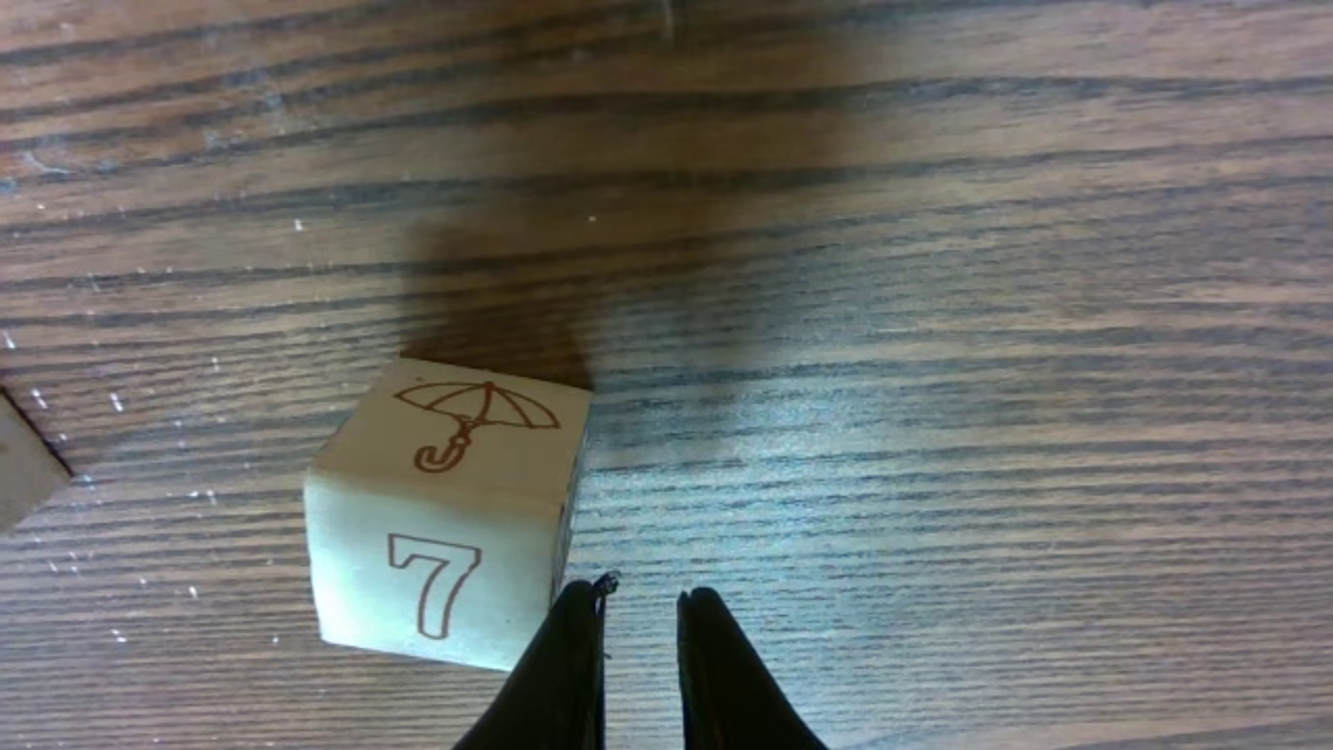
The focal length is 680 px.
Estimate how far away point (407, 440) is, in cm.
8.7
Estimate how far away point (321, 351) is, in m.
0.104
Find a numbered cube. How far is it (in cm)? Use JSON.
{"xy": [444, 517], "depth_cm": 8.0}
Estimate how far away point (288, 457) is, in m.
0.114
